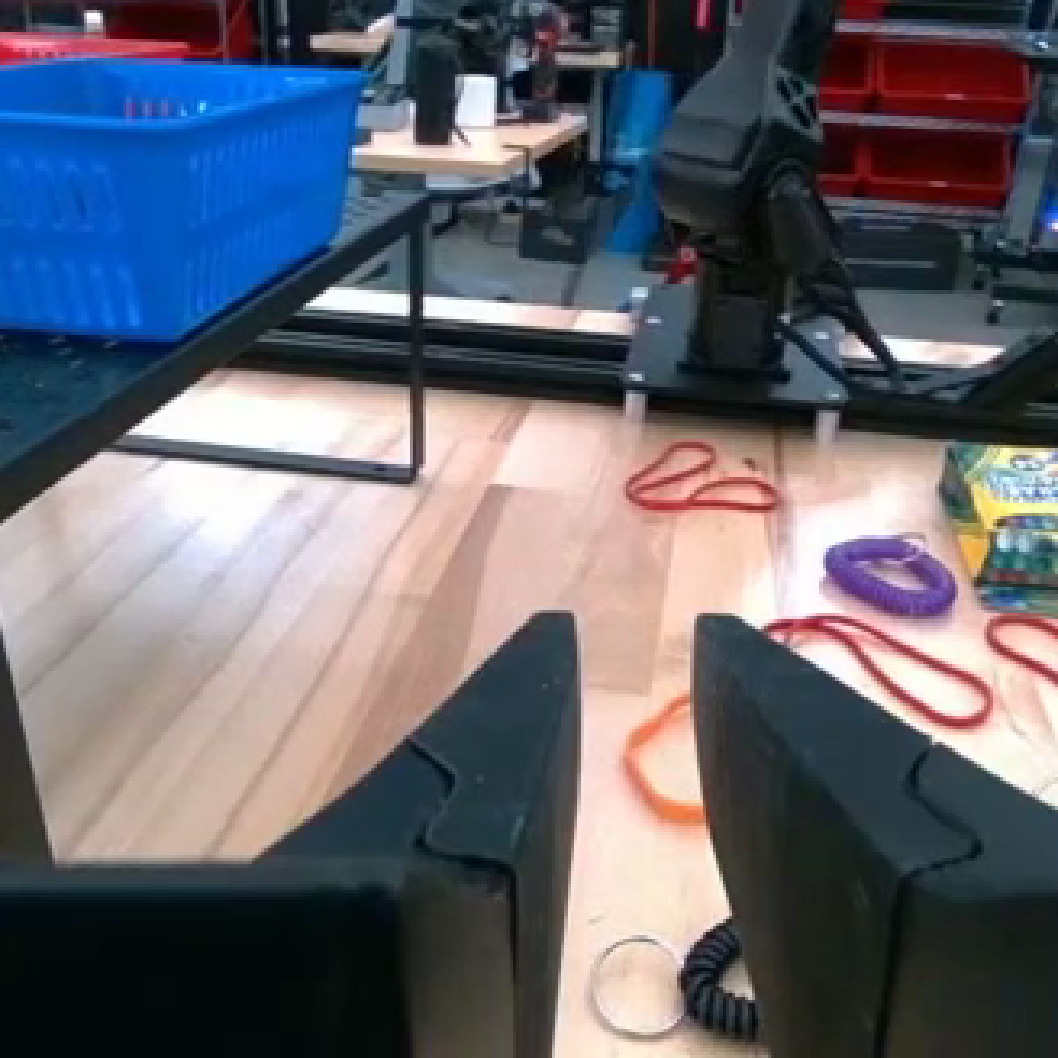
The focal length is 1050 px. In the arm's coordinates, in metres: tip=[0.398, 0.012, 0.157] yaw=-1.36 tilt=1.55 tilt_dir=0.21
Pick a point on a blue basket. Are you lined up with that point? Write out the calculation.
Blue basket: at (59, 198)
Going straight down, the gripper lands: below the image
Offset right in the image ≈ -0.124 m
Offset up in the image ≈ 0.155 m
Image right, in the arm's axes = (cos(yaw), sin(yaw)) = (cos(-1.36), sin(-1.36)) = (0.209, -0.978)
Image up, in the arm's axes = (-sin(yaw), cos(yaw)) = (0.978, 0.209)
Move = offset right * image right + offset up * image up = -0.124 * (0.209, -0.978) + 0.155 * (0.978, 0.209) = (0.126, 0.154) m
Target = tip + move = (0.398, 0.012) + (0.126, 0.154) = (0.524, 0.166) m
Length of the move = sqrt(0.126^2 + 0.154^2) = 0.199 m
Lined up (within 0.02 m)? 0.199 >= 0.02, so no
